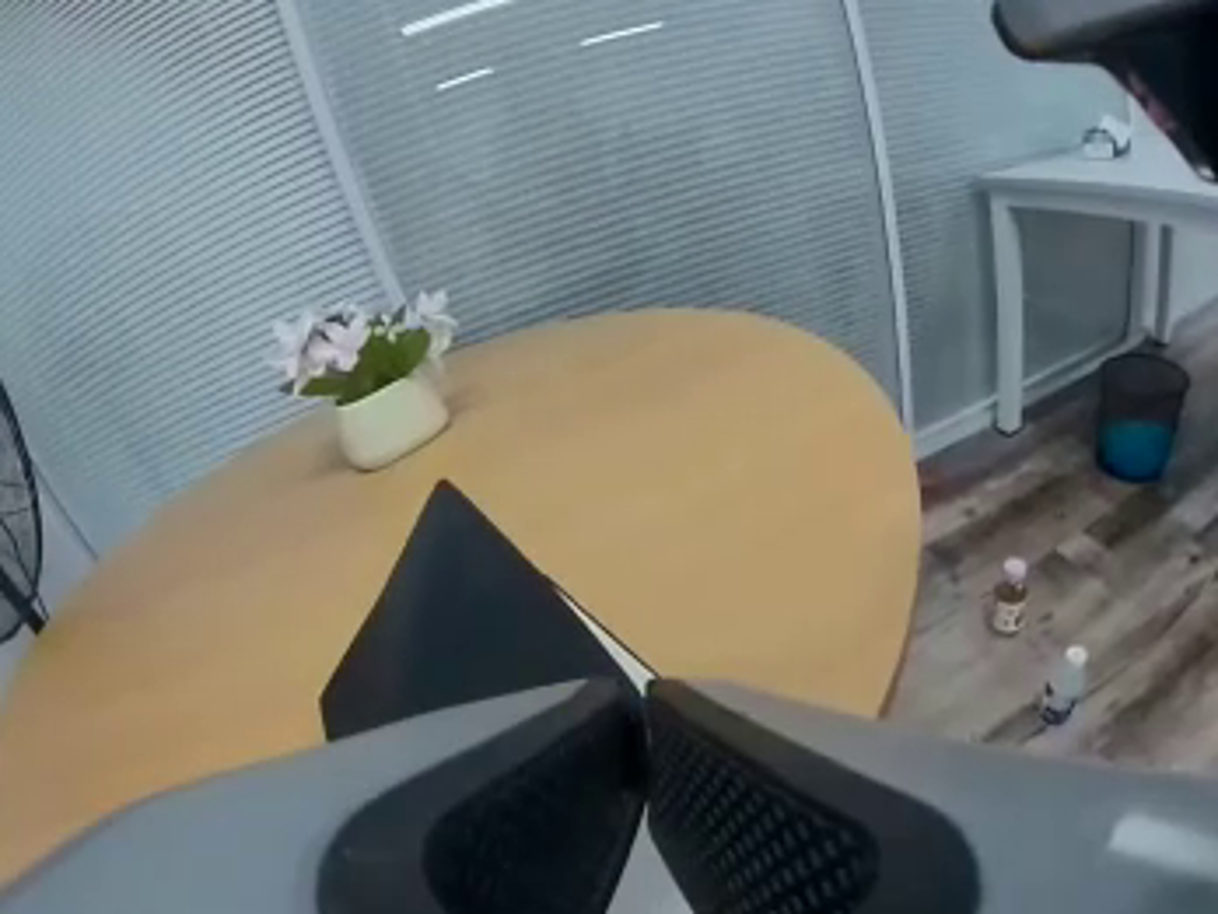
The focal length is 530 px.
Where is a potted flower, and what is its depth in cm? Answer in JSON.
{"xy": [344, 355], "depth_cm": 51.9}
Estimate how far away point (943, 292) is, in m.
1.278
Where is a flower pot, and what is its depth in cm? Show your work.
Position in the image: (400, 418)
Endpoints: (339, 446), (442, 400)
Size in the image = √((442 - 339)² + (446 - 400)²) = 113 px
Physical size ≈ 12.6 cm
Distance from the camera = focal length × physical size / size in the image = 530 × 12.6 / 113 = 59.1 cm
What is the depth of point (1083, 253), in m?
1.314
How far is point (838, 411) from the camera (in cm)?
39.6
